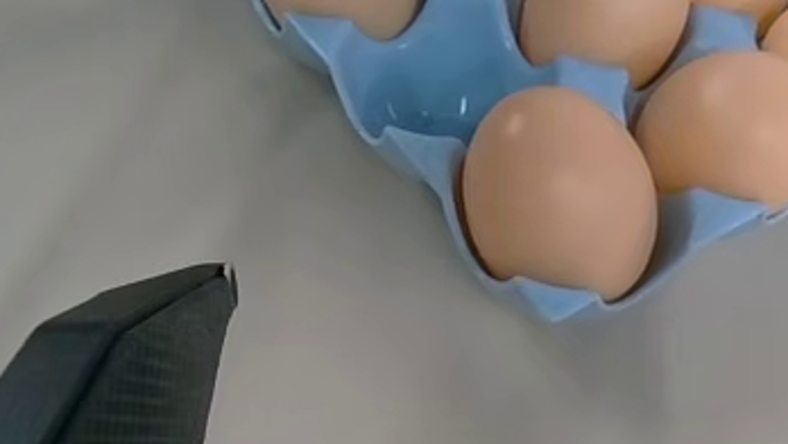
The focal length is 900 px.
The egg near (x=555, y=186) width? Use m. -> 0.041 m
